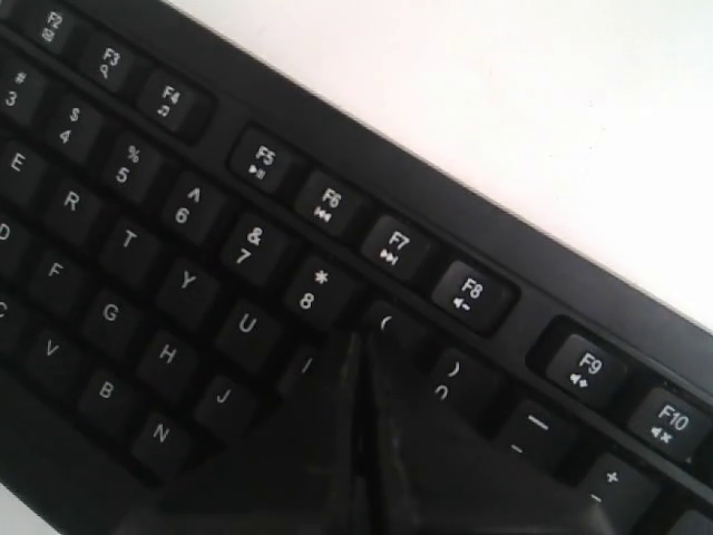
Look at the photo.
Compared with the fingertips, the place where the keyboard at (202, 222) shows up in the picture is higher.
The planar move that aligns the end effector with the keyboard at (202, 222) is 4 cm to the left and 3 cm up.
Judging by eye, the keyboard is 14 cm from the camera.
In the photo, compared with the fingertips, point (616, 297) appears higher.
